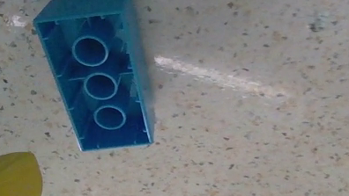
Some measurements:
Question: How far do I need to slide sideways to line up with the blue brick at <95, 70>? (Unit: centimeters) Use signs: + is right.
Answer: -4

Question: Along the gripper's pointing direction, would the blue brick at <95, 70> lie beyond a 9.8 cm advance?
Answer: no

